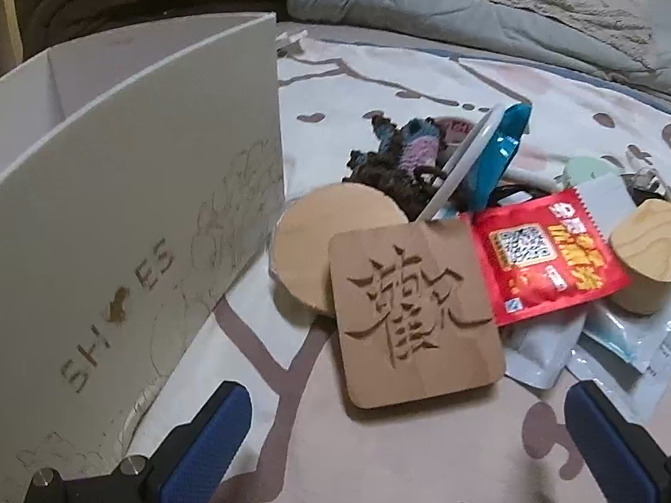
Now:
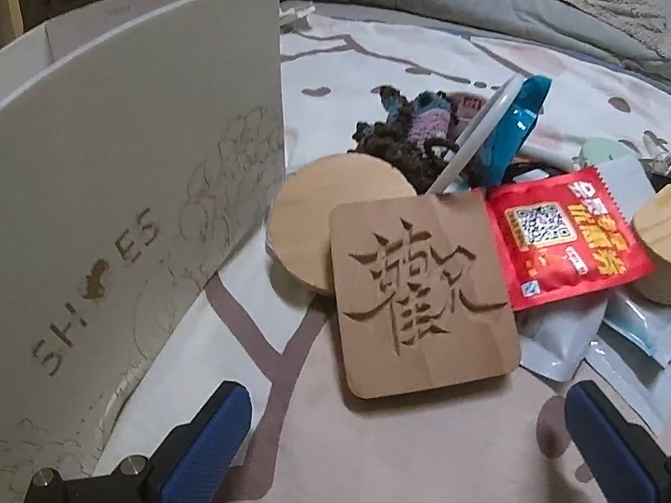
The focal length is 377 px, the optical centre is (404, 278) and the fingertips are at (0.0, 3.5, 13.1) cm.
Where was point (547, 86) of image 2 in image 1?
[528, 113]
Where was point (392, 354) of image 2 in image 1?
[388, 368]
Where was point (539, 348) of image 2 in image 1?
[523, 358]
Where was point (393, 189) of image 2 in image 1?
[385, 217]
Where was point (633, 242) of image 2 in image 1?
[610, 258]
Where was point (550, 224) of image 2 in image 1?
[531, 245]
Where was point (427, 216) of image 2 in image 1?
[417, 241]
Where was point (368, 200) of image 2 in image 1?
[363, 228]
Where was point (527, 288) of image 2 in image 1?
[510, 305]
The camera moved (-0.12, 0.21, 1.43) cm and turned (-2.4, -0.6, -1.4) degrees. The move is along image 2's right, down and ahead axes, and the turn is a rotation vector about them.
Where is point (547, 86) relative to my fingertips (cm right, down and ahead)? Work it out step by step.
Same point in image 1: (528, 113)
Lens distortion: too large to triangulate
Estimated depth ≈ 15.6 cm
Right of the camera ≈ 6.9 cm
Down from the camera ≈ -9.3 cm
Offset = (right, down, depth) − fingertips = (6.9, -9.3, 15.6) − (0.0, 3.5, 13.1) = (6.9, -12.8, 2.5) cm
Between the fingers? no
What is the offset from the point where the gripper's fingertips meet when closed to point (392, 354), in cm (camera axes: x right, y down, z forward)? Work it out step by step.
Same point in image 1: (388, 368)
Lens distortion: small
Without the rotation = (388, 368) rotated by (2.4, 0.6, 1.4) degrees = (390, 351)
Disparity in y = 351 − 354 = -3 px, too small to triangulate
Estimated depth ≈ 12.8 cm
Right of the camera = (x − centre x) × depth ÷ focal length = (392 − 404) × 12.8 ÷ 377 = -0.4 cm
Down from the camera = (y − centre y) × depth ÷ focal length = (354 − 278) × 12.8 ÷ 377 = 2.6 cm
Offset = (right, down, depth) − fingertips = (-0.4, 2.6, 12.8) − (0.0, 3.5, 13.1) = (-0.4, -0.9, -0.3) cm
Between the fingers? yes
